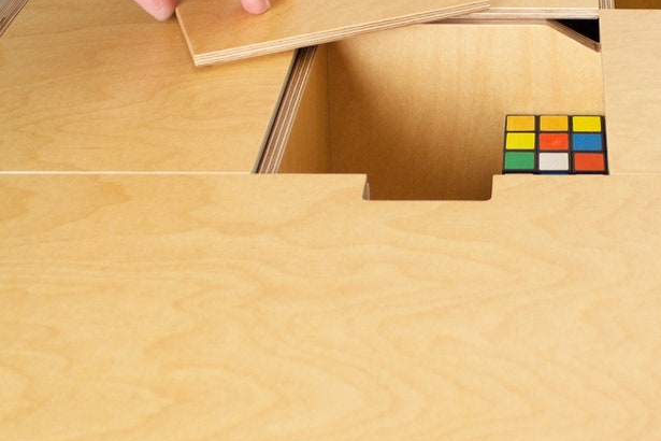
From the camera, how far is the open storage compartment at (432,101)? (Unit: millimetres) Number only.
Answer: 899
